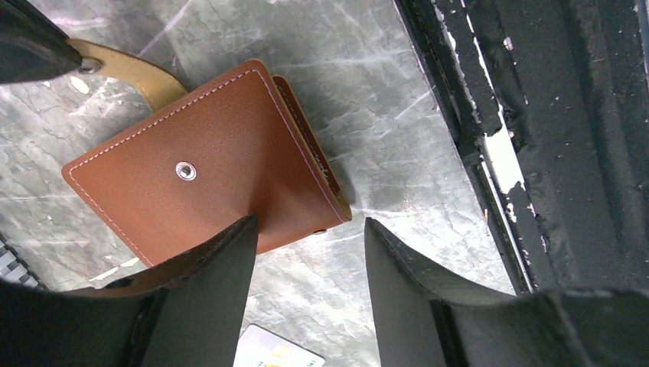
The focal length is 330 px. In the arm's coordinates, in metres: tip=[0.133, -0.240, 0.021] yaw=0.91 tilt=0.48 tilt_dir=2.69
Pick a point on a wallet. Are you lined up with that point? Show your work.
Wallet: at (220, 160)
Where the gripper would land: (310, 224)
Gap right in the image ≈ -0.038 m
Gap up in the image ≈ 0.030 m
Image right, in the arm's axes = (cos(yaw), sin(yaw)) = (cos(0.91), sin(0.91)) = (0.614, 0.790)
Image up, in the arm's axes = (-sin(yaw), cos(yaw)) = (-0.790, 0.614)
Move = gap right * image right + gap up * image up = -0.038 * (0.614, 0.790) + 0.030 * (-0.790, 0.614) = (-0.047, -0.012) m
New position = tip + move = (0.133, -0.240) + (-0.047, -0.012) = (0.086, -0.252) m
Distance to move = sqrt((-0.047)^2 + (-0.012)^2) = 0.049 m
Lined up (within 0.02 m)? 0.049 >= 0.02, so no
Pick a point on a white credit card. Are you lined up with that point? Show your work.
White credit card: at (264, 351)
Where the gripper would land: (310, 224)
Gap right in the image ≈ -0.032 m
Gap up in the image ≈ -0.105 m
Image right, in the arm's axes = (cos(yaw), sin(yaw)) = (cos(0.91), sin(0.91)) = (0.614, 0.790)
Image up, in the arm's axes = (-sin(yaw), cos(yaw)) = (-0.790, 0.614)
Move = gap right * image right + gap up * image up = -0.032 * (0.614, 0.790) + (-0.105) * (-0.790, 0.614) = (0.063, -0.090) m
New position = tip + move = (0.133, -0.240) + (0.063, -0.090) = (0.196, -0.330) m
Distance to move = sqrt(0.063^2 + (-0.090)^2) = 0.110 m
Lined up (within 0.02 m)? 0.110 >= 0.02, so no
